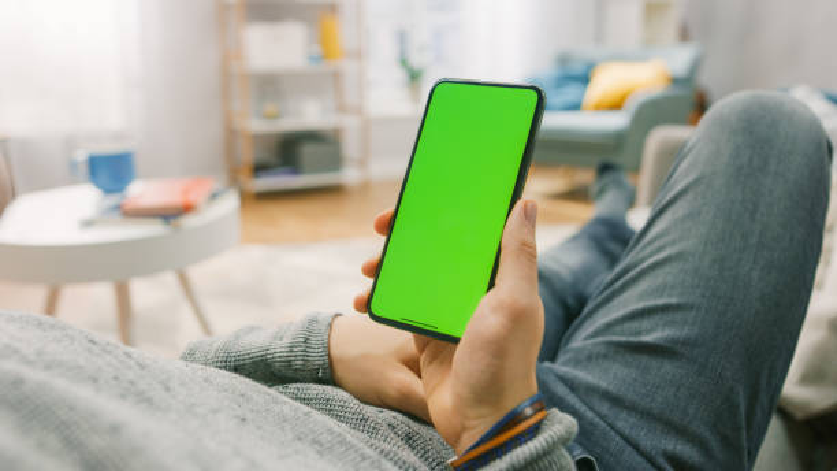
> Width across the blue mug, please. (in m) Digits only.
0.08
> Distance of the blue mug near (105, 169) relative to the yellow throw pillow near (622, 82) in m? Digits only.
2.52
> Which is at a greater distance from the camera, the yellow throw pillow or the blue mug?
yellow throw pillow
